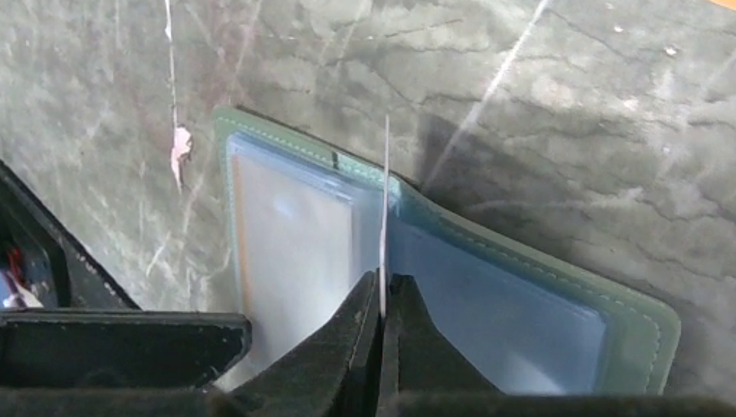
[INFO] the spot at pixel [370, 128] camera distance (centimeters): 17
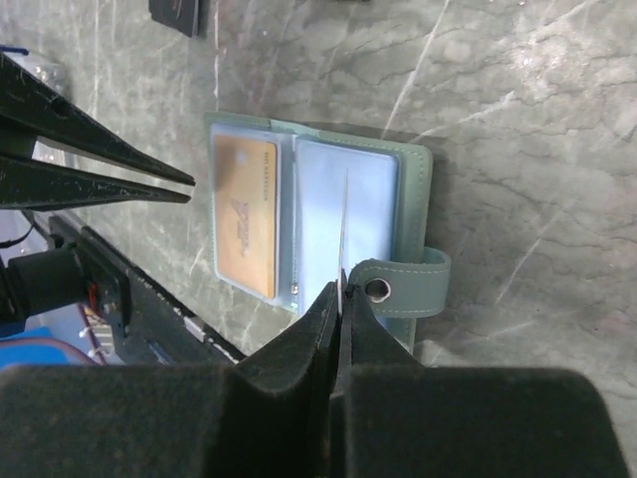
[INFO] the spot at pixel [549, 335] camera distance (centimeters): 15
